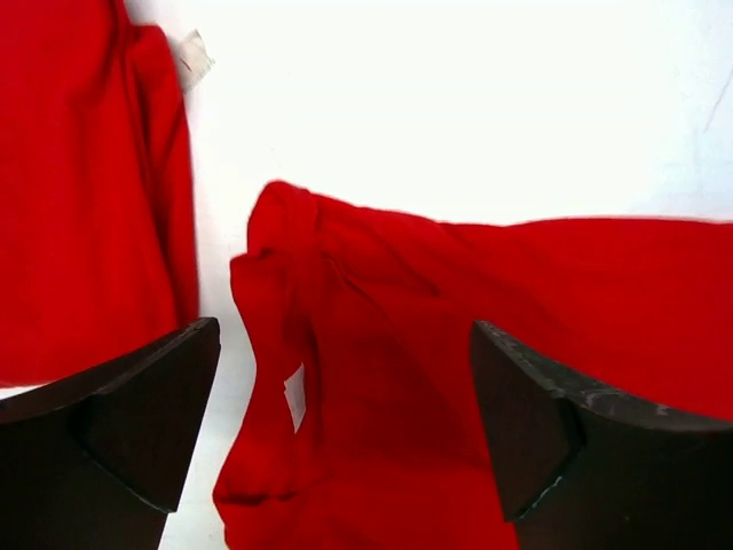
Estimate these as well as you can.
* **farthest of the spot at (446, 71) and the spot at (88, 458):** The spot at (446, 71).
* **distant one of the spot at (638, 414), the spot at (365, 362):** The spot at (365, 362).
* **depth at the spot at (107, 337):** 22.8 cm.
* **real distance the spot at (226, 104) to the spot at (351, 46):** 7.5 cm.
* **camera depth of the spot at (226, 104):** 24.8 cm.
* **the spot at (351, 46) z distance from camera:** 23.8 cm.
